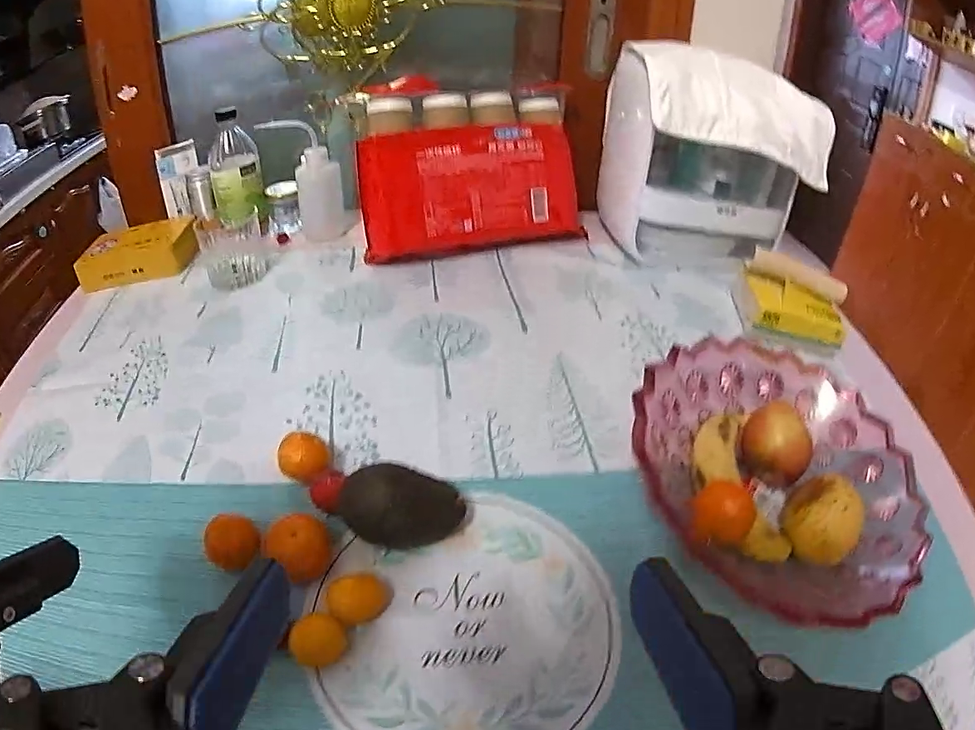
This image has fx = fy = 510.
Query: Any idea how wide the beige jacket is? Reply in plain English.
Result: I don't see any beige jacket in this image.
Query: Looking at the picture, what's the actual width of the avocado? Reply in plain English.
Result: It measures about 5.3 centimeters.
